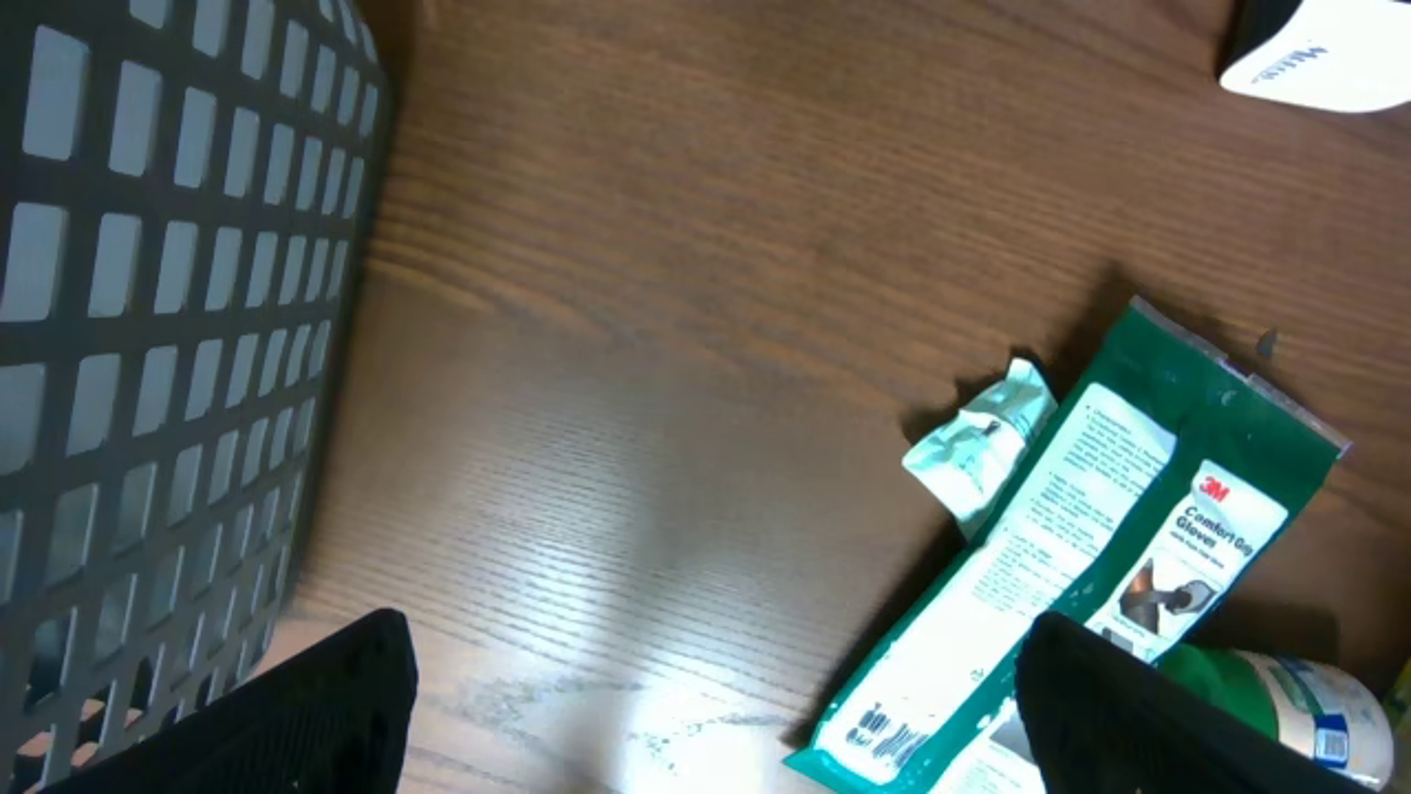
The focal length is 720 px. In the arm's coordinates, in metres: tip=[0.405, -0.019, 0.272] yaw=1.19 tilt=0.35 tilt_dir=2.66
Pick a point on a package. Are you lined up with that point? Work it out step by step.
Package: pixel (962, 462)
Spot straight below the gripper: (686, 402)
Error right in the picture ≈ 0.137 m
Error up in the picture ≈ -0.026 m
Picture right, in the arm's axes = (cos(yaw), sin(yaw)) = (cos(1.19), sin(1.19)) = (0.372, 0.928)
Picture up, in the arm's axes = (-sin(yaw), cos(yaw)) = (-0.928, 0.372)
Move = error right · picture right + error up · picture up = 0.137 · (0.372, 0.928) + (-0.026) · (-0.928, 0.372) = (0.075, 0.117) m
Goal = tip + move = (0.405, -0.019) + (0.075, 0.117) = (0.480, 0.098) m
Distance to move = √(0.075² + 0.117²) = 0.139 m
Lined up (within 0.02 m)? 0.139 ≥ 0.02, so no
